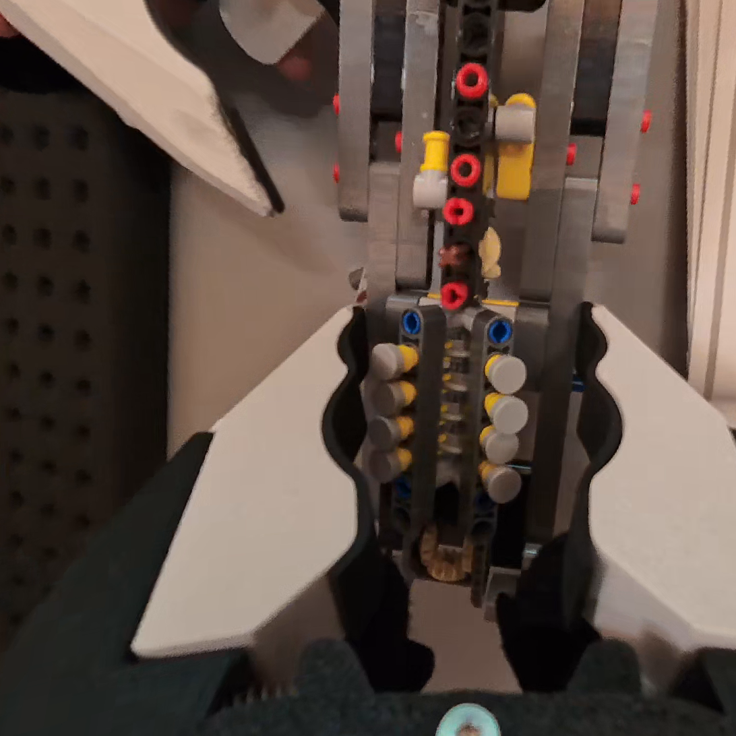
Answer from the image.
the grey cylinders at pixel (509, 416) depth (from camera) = 12 cm
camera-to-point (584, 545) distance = 7 cm
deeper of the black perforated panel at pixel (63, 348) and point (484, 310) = the black perforated panel at pixel (63, 348)
